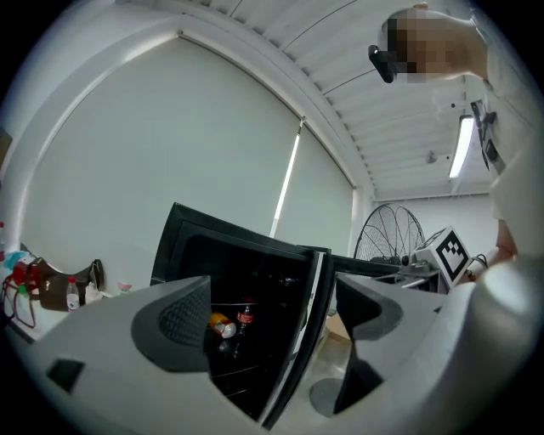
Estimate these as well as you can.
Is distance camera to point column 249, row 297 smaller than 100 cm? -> yes
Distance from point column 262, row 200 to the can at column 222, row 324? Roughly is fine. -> about 82 cm
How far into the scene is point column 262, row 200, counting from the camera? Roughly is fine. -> about 100 cm
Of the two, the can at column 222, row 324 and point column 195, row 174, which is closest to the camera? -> the can at column 222, row 324
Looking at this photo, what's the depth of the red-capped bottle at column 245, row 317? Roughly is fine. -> about 39 cm
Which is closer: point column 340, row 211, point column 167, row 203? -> point column 167, row 203
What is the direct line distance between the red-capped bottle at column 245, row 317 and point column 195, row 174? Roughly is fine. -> about 78 cm
